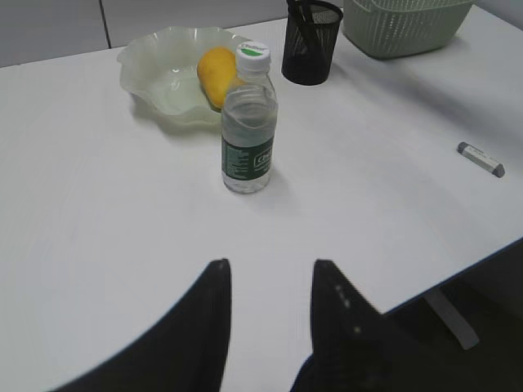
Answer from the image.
I need the width of the bottle. Use centimetres. Roughly is fine.
5 centimeters
Measure how far the yellow mango located at [216, 64] and the bottle located at [249, 110] are from each other. Use centimetres. Roughly is fine.
20 centimeters
Along the viewing direction, how far away is the bottle (centimetres)? Roughly is fine.
38 centimeters
